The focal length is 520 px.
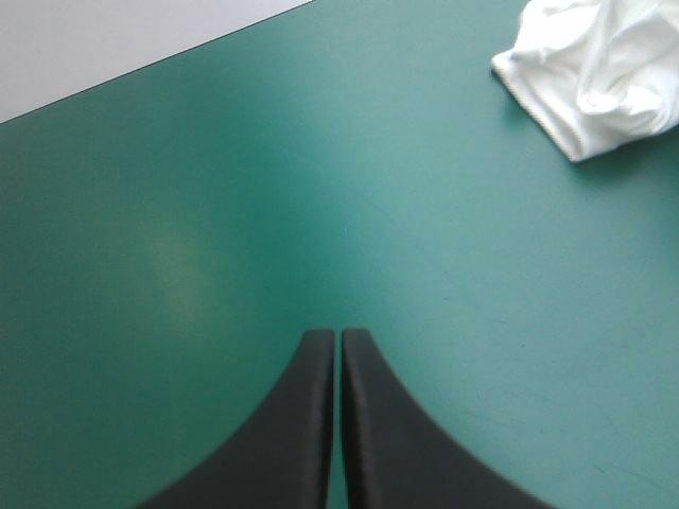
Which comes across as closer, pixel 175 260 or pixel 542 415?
pixel 542 415

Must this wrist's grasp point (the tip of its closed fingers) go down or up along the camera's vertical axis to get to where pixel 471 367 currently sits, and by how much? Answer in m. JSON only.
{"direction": "down", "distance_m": 0.078}

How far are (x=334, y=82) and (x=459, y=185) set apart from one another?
186mm

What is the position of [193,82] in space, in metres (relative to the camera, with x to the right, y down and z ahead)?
(-0.166, -0.171, 0.616)

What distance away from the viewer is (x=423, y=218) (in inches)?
18.85

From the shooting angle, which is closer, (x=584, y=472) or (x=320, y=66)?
(x=584, y=472)

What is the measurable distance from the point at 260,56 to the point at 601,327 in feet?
1.471

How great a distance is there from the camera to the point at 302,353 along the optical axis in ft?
0.335

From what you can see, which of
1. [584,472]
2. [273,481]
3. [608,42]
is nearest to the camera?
[273,481]

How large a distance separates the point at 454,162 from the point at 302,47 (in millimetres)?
233

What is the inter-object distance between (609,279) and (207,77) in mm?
467

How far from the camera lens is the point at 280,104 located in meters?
0.573

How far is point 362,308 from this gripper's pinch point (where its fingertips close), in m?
0.339

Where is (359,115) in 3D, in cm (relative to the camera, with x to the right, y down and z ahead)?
(2.4, -11.8, 54.4)

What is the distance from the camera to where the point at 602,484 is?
1.187 feet

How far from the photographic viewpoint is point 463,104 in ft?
1.710

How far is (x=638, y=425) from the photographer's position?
0.372 meters

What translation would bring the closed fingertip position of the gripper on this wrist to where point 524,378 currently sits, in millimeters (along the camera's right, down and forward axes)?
(142, 83, 282)

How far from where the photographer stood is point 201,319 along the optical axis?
48.6 cm

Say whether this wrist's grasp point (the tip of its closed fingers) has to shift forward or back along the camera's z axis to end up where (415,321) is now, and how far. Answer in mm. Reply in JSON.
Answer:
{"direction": "forward", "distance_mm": 320}

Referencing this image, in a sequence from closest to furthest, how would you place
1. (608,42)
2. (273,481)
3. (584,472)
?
(273,481) < (584,472) < (608,42)

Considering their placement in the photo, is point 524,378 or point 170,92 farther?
point 170,92

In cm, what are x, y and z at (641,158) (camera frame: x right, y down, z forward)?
(26.3, -6.0, 45.7)

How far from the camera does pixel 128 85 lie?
638 millimetres

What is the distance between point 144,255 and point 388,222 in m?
0.247

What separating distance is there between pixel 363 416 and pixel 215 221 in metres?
0.466

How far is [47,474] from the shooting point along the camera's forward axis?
0.457 metres
